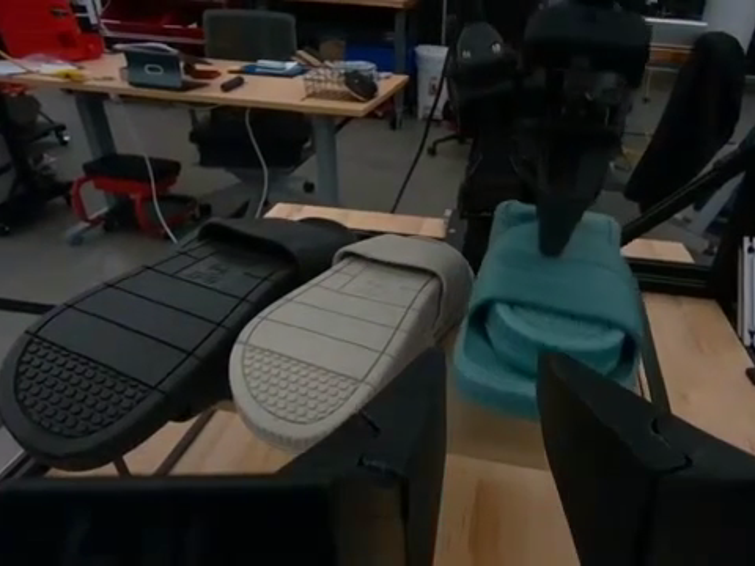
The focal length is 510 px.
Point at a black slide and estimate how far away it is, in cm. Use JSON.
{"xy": [114, 370], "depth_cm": 27.7}
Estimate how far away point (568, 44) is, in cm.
25.3
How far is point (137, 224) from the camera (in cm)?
282.8
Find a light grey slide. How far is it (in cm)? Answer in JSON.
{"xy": [326, 346], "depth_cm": 30.8}
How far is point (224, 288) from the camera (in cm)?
34.8
